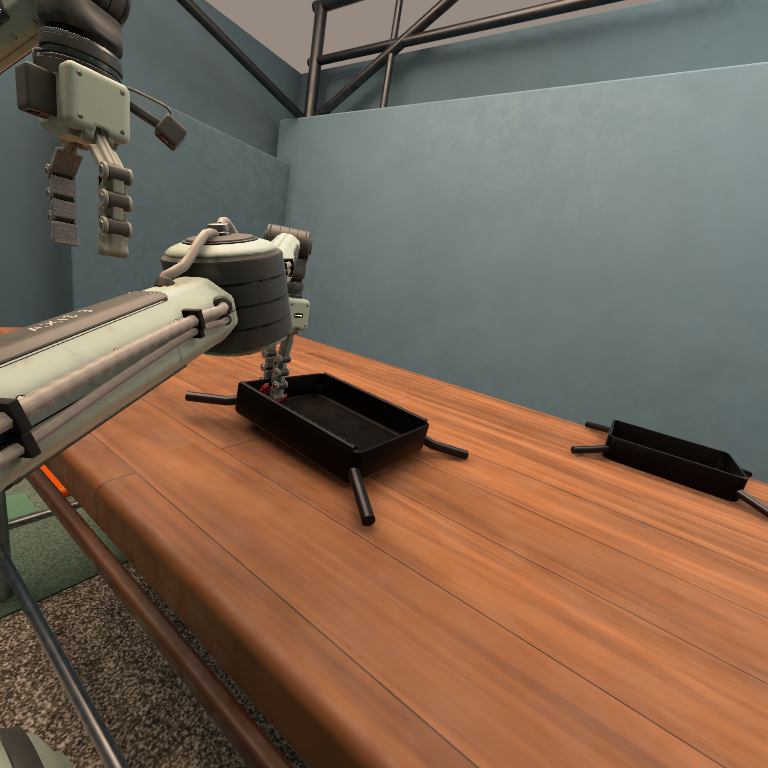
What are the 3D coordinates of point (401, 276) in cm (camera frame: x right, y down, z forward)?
(9.0, -55.1, 191.7)

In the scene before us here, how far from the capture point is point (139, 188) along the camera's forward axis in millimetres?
1671

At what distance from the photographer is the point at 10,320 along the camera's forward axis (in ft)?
5.292

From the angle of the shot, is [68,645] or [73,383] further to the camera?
[68,645]

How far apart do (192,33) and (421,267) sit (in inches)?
63.90

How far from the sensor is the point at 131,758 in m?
0.757

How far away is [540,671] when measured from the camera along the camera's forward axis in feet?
0.938

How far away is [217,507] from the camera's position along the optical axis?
0.405 meters

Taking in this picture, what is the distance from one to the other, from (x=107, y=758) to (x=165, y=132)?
933mm

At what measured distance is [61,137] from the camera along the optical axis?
37.7 cm

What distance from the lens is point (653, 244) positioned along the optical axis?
1.331 m

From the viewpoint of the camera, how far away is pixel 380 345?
2.038 meters

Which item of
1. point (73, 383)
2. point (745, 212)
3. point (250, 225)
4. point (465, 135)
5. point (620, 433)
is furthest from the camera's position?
point (250, 225)

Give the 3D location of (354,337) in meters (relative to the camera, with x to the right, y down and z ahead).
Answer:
(-0.168, -0.265, 2.132)

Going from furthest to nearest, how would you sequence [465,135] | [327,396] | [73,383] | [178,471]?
[465,135]
[327,396]
[178,471]
[73,383]

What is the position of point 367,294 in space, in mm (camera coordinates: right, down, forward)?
(-90, -490, 2048)

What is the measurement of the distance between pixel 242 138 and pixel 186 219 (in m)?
0.721

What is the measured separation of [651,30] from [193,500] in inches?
85.16

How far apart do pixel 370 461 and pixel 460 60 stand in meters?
2.179

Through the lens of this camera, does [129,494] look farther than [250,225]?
No

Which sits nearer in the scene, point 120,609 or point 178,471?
point 178,471

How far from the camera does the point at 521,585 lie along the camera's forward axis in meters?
0.372

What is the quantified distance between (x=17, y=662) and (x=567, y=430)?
4.681 ft
